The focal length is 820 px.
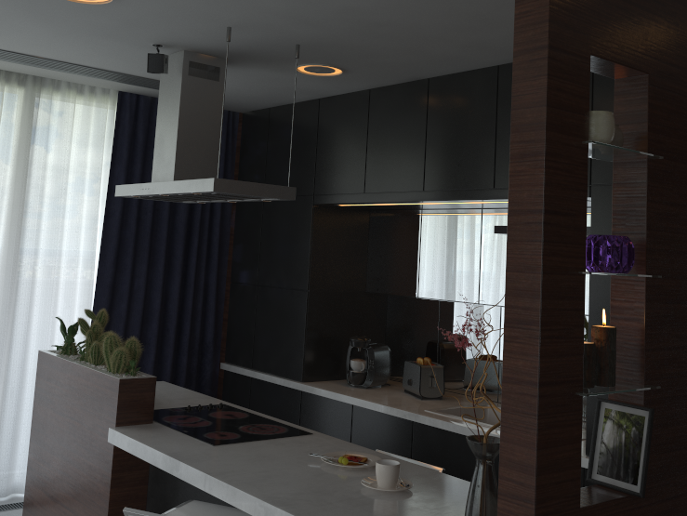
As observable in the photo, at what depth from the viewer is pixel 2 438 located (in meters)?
5.13

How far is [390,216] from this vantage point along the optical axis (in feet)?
17.5

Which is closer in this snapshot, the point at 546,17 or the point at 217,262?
the point at 546,17

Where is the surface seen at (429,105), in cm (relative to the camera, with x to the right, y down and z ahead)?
(47, -83, 442)

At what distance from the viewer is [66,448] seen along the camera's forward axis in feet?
13.5

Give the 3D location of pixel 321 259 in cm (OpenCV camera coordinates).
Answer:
(-14, 1, 526)

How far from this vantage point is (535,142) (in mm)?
1961

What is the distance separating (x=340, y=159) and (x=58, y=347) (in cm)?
191

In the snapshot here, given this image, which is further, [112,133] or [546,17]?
[112,133]

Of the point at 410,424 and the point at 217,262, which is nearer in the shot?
the point at 410,424

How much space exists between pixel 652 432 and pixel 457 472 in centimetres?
203

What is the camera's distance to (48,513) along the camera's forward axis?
4.22m

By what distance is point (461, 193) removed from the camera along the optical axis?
4.21 metres

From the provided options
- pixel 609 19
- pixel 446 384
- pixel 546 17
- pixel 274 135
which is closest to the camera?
pixel 546 17

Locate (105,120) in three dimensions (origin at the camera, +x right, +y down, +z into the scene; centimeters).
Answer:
(-157, -90, 536)

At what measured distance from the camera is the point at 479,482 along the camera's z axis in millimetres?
3840

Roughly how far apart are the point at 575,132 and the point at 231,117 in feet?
13.8

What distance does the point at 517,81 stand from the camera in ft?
6.60

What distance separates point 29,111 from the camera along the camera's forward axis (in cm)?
507

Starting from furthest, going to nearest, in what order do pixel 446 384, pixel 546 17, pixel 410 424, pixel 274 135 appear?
pixel 274 135, pixel 446 384, pixel 410 424, pixel 546 17

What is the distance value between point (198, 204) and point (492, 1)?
3213 mm

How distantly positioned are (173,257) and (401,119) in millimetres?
2024

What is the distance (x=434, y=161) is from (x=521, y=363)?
251 centimetres
